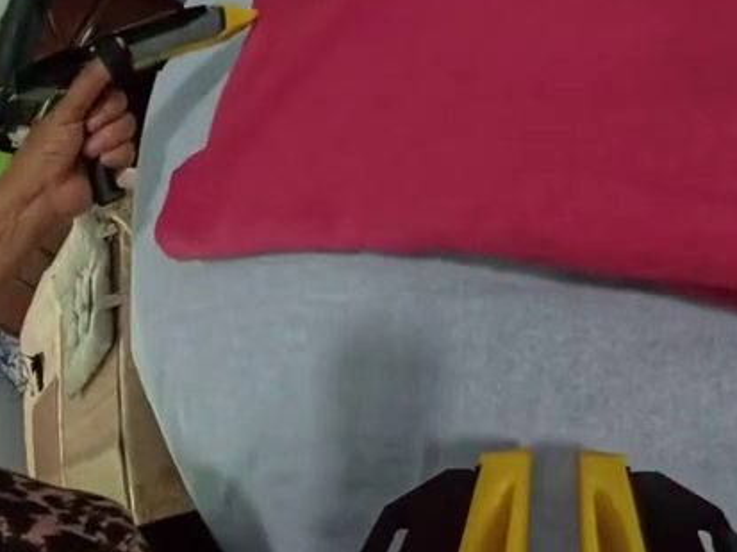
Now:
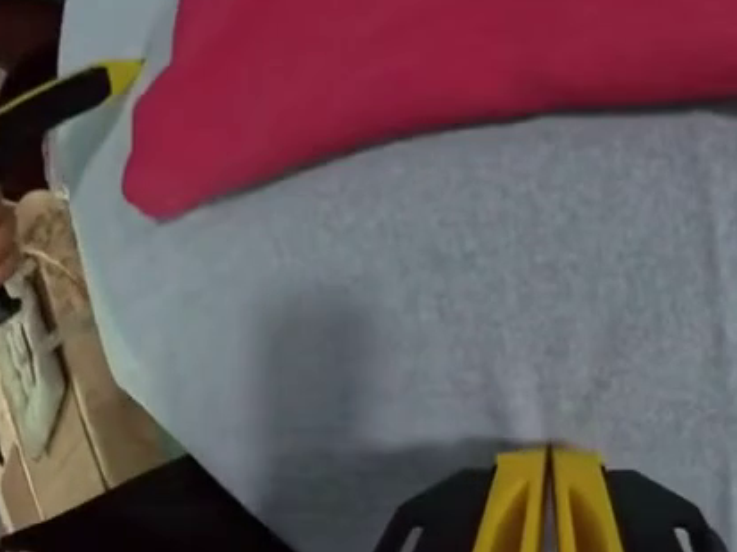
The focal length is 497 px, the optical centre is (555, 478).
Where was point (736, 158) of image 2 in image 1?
[442, 293]
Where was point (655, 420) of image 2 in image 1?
[376, 464]
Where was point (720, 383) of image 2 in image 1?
[411, 446]
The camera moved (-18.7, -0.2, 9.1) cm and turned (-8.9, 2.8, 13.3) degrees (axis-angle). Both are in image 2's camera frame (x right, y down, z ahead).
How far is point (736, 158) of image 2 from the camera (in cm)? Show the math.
In image 1: (442, 293)
Lens distortion: too large to triangulate
Depth ≈ 17.5 cm
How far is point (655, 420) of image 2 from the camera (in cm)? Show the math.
In image 1: (376, 464)
Lens distortion: small
With the camera's turn undone = (376, 464) rotated by (8.9, -2.8, -13.3) degrees = (339, 432)
Disparity in x = 339 - 655 = -316 px
Pixels from centre = 339 - 555 = -216 px
Depth = (focal length × move right - pixels from centre × move ahead) / disparity = (497 × (-18.7) - (-216) × 9.1) / (-316) = (-9293.9 - (-1965.6)) / (-316) = -7328.3 / (-316) = 23.2 cm
